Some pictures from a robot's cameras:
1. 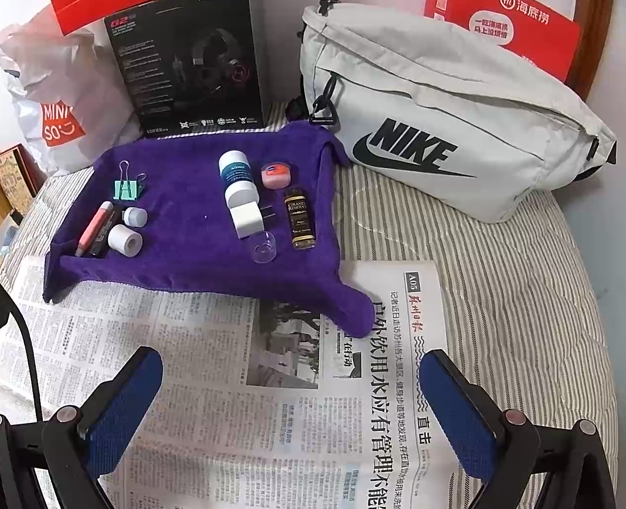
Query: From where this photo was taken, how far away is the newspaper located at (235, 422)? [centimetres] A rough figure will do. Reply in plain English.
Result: 21 cm from the camera.
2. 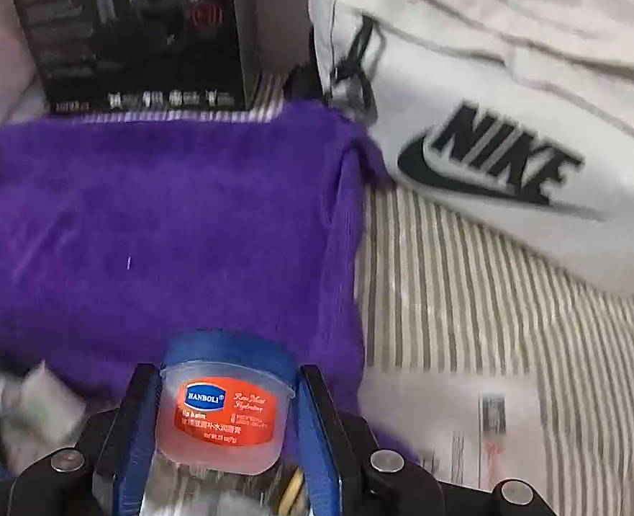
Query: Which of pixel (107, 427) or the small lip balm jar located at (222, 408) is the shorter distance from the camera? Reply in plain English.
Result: Pixel (107, 427), by the look of it.
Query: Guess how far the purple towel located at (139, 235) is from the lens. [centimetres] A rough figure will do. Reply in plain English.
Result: Depth: 28 cm.
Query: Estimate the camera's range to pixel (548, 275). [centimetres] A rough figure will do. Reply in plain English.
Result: Looks like 28 cm.
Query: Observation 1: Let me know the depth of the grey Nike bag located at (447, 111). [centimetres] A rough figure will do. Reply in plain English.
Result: Maybe 27 cm.
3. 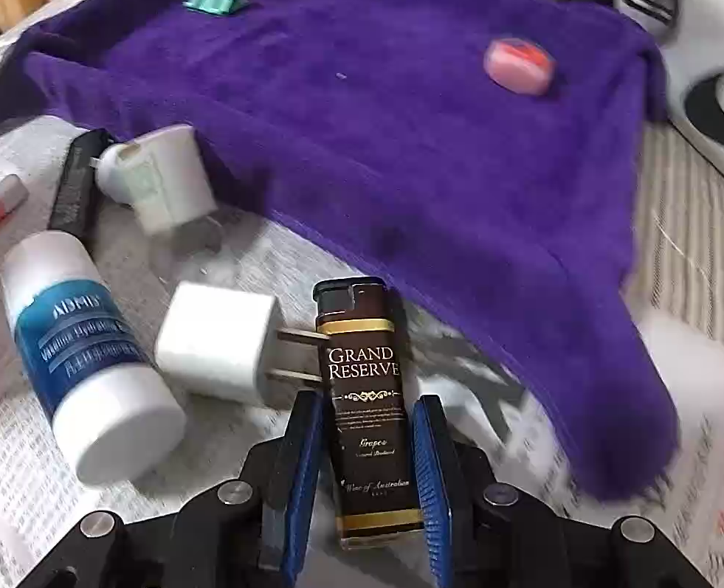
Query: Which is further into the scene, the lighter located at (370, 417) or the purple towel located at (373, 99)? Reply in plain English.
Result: Looks like the purple towel.
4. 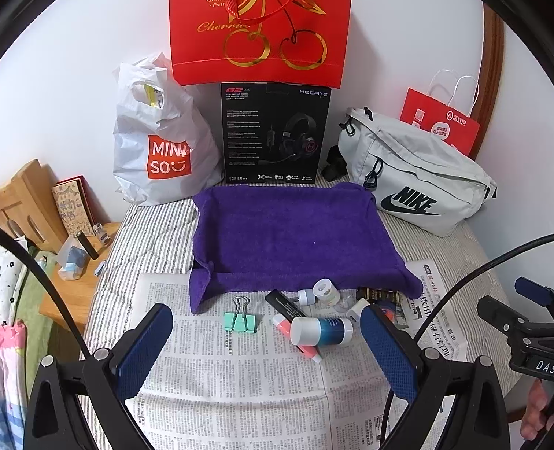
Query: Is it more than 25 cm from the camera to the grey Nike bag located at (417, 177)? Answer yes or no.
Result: yes
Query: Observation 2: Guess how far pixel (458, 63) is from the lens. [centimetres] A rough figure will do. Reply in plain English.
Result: I'd say 24 cm.
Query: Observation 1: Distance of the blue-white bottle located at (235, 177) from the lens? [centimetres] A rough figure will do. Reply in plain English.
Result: The blue-white bottle located at (235, 177) sits about 31 cm away.
